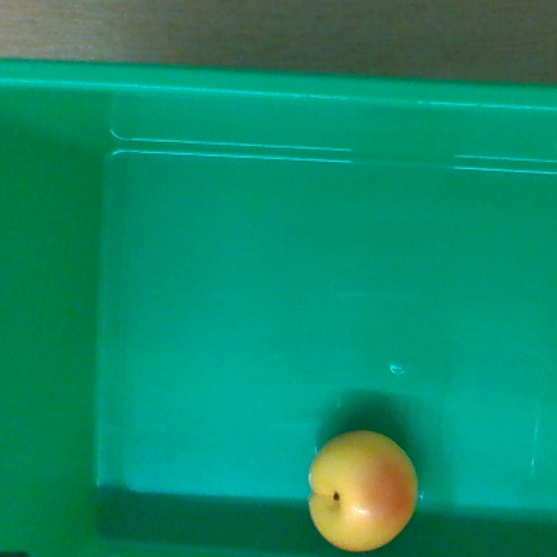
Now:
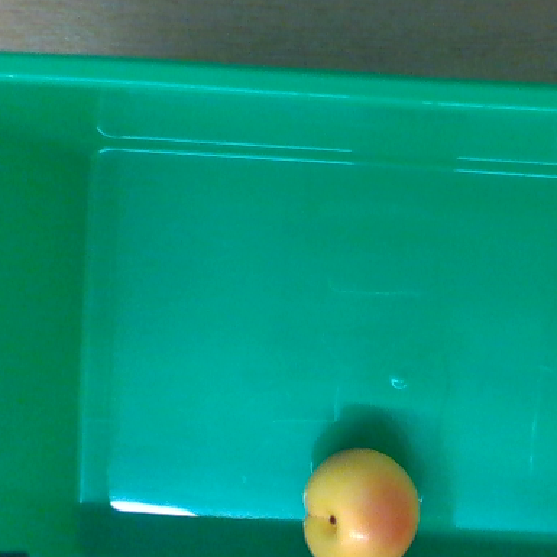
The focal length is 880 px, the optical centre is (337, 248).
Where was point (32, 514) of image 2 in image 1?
[53, 495]
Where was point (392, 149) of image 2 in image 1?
[389, 148]
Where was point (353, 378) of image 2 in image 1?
[354, 365]
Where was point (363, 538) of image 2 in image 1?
[365, 513]
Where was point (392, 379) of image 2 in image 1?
[392, 366]
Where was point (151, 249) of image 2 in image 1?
[162, 245]
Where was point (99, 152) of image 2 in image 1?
[112, 154]
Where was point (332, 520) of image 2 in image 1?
[335, 496]
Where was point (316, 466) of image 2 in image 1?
[320, 448]
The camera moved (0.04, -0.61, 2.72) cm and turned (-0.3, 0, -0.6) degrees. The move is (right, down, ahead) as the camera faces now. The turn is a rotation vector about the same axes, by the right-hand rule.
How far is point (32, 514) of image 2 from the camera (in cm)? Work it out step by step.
Match in image 1: (53, 495)
Lens distortion: small
Corrected for the turn = (53, 495) rotated by (0.3, 0, 0.6) degrees = (51, 487)
Shift in y = 487 - 514 = -27 px
Pixels from centre = 487 - 248 = 239 px
Depth = (focal length × move down - pixels from centre × move ahead) / shift = (880 × (-0.61) - 239 × 2.72) / (-27) = (-536.8 - 650.08) / (-27) = -1186.88 / (-27) = 44.0 cm
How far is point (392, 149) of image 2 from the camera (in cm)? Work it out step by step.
Match in image 1: (389, 148)
Lens distortion: small
Corrected for the turn = (389, 148) rotated by (0.3, 0, 0.6) degrees = (390, 144)
Shift in y = 144 - 149 = -5 px, too small to triangulate
Estimated depth ≈ 44.7 cm
